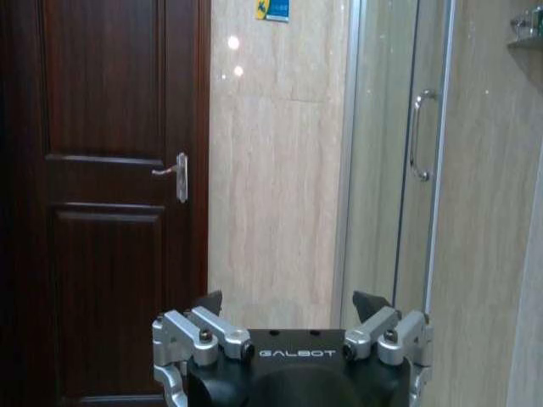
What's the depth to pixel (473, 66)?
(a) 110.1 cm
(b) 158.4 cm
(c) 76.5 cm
a
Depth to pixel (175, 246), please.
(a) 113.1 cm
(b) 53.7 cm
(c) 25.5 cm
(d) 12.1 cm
a
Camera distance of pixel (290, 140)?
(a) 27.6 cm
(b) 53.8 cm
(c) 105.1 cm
c
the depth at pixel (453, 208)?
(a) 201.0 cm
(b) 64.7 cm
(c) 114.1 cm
c
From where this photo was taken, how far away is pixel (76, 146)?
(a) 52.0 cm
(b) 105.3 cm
b
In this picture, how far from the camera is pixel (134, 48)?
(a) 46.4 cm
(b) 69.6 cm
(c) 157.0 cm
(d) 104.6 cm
d
